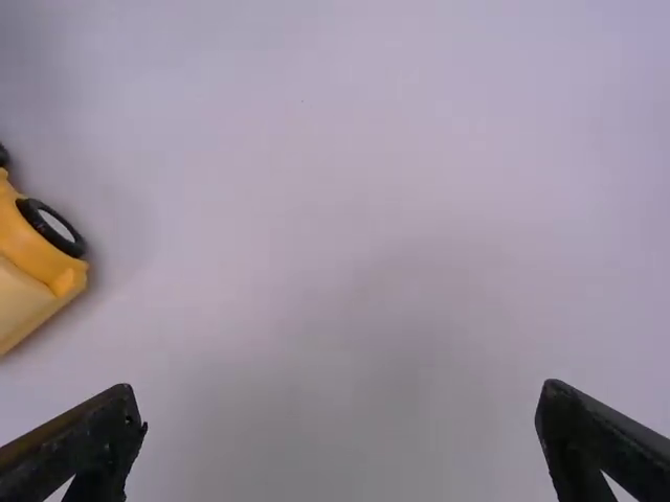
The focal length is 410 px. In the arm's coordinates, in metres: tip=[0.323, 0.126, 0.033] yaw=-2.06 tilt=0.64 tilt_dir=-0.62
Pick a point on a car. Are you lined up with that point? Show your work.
Car: at (37, 255)
Spot straight below the gripper: (322, 374)
Offset right in the image ≈ -0.095 m
Offset up in the image ≈ 0.042 m
Image right, in the arm's axes = (cos(yaw), sin(yaw)) = (cos(-2.06), sin(-2.06)) = (-0.470, -0.883)
Image up, in the arm's axes = (-sin(yaw), cos(yaw)) = (0.883, -0.470)
Move = offset right × image right + offset up × image up = -0.095 × (-0.470, -0.883) + 0.042 × (0.883, -0.470) = (0.082, 0.064) m
New position = tip + move = (0.323, 0.126) + (0.082, 0.064) = (0.405, 0.190) m
Length of the move = √(0.082² + 0.064²) = 0.104 m
Lined up (within 0.02 m)? 0.104 ≥ 0.02, so no
